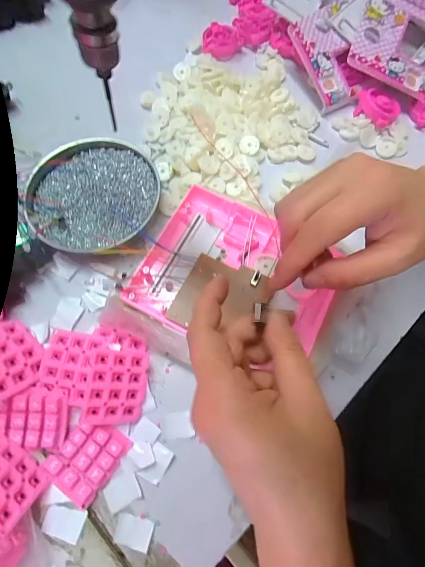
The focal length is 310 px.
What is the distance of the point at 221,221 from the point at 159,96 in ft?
0.67

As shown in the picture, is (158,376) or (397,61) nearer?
(158,376)

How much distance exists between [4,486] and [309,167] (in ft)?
1.33

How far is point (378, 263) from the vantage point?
0.613ft

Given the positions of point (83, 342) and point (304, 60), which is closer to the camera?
point (83, 342)

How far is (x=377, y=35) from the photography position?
37.8 cm

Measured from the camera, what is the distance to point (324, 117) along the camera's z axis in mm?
394

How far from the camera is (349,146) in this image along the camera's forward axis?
1.244 ft

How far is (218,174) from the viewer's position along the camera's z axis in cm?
35.5

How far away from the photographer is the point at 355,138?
0.38 meters

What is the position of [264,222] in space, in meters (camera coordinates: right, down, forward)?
(0.049, -0.058, 0.298)

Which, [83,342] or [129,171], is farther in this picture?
[129,171]

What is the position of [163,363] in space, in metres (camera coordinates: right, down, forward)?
(-0.045, 0.074, 0.292)

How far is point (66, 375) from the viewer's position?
0.27m

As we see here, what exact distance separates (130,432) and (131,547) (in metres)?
0.08

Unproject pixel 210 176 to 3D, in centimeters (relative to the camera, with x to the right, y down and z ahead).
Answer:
(-0.2, -12.1, 35.3)

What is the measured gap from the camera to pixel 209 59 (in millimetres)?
413

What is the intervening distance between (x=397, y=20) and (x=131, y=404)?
528mm

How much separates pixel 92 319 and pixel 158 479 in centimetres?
15.2

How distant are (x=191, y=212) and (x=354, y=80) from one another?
0.28 m

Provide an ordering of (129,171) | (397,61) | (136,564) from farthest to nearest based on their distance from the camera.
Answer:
(397,61) → (129,171) → (136,564)

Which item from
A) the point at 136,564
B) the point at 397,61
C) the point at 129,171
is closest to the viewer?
the point at 136,564

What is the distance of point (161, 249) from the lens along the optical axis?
0.921ft
